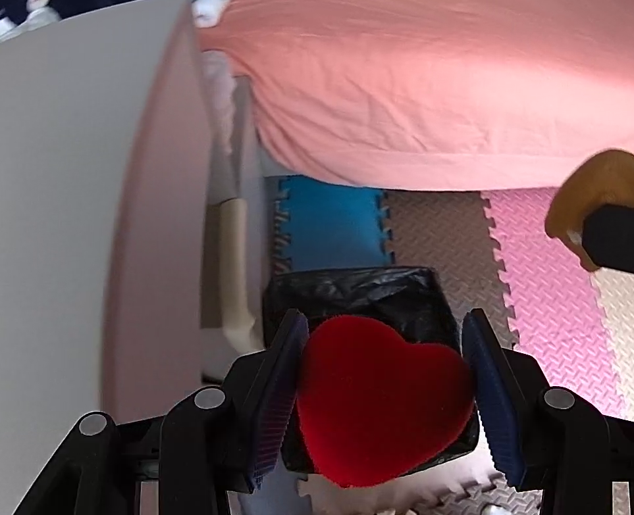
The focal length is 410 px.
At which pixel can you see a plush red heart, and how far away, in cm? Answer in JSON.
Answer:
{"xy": [378, 404], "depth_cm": 9.4}

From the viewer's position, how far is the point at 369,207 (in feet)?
3.512

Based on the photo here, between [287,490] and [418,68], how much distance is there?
912 mm

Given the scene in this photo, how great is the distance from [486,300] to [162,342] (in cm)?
86.4

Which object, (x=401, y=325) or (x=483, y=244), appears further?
(x=483, y=244)

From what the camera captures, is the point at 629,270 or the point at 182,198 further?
the point at 182,198

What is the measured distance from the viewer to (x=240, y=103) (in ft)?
2.204

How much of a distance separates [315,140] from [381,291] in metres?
0.346

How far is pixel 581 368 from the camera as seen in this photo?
33.18 inches

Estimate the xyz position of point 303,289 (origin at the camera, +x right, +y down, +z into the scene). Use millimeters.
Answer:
(-26, 60, 756)

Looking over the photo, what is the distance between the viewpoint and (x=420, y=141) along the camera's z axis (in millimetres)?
854

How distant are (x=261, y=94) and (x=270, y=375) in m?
0.733

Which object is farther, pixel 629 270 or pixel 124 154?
pixel 124 154

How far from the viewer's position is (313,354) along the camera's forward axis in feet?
0.346

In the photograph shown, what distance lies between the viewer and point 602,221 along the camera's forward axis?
9.2cm

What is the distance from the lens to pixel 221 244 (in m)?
0.548

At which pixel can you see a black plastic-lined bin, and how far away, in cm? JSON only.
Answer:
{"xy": [359, 298], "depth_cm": 77.6}

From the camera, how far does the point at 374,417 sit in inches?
3.66

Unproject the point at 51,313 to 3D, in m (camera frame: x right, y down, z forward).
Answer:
(-0.134, 0.029, 0.170)
